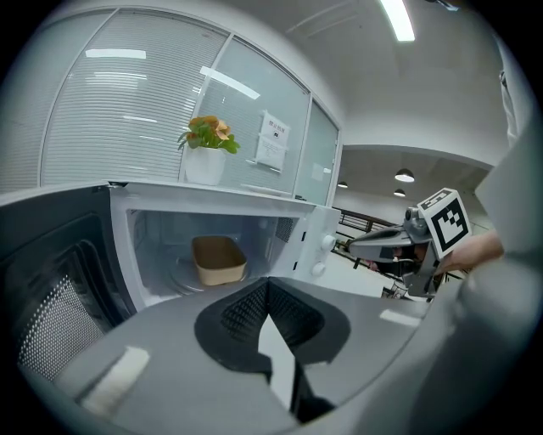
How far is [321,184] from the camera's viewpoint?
1.795 metres

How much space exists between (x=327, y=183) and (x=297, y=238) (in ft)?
6.269

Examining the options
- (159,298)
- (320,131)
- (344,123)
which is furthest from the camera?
(344,123)

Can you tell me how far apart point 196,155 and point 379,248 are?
1.102ft

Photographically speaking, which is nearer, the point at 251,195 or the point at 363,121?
the point at 251,195

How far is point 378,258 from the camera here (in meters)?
0.155

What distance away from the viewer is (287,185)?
4.361 feet

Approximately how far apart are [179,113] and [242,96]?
505 millimetres

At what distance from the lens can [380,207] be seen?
3.446 meters

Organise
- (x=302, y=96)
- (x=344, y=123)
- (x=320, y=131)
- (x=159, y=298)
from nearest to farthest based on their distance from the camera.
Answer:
1. (x=159, y=298)
2. (x=302, y=96)
3. (x=320, y=131)
4. (x=344, y=123)

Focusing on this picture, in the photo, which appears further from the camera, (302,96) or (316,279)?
(302,96)

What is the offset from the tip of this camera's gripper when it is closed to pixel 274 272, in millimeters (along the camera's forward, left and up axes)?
(214, -9, -103)

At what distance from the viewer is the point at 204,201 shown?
0.494ft

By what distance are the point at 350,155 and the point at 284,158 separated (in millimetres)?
4235

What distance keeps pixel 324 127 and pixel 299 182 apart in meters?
0.989

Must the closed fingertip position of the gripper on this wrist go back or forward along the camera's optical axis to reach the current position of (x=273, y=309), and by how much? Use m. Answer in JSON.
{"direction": "back", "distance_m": 0.018}

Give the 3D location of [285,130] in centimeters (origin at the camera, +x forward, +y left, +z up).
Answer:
(112.3, -17.2, 81.7)

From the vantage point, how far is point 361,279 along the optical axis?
42.0 centimetres

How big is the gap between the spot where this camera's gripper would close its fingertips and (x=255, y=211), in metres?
0.108

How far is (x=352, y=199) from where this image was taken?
164.31 inches

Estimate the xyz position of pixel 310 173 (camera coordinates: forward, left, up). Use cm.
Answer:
(157.2, -55.5, 51.7)

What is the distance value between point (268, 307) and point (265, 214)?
14.1 centimetres

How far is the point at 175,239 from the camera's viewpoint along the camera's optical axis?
0.359m

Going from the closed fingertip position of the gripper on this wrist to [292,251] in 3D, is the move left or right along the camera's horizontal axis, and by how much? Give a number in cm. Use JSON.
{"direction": "right", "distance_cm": 4.8}

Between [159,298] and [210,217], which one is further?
[210,217]

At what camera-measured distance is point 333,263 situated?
0.541m

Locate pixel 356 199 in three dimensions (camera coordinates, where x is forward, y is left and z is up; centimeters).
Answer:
(406.1, -319.3, 51.8)
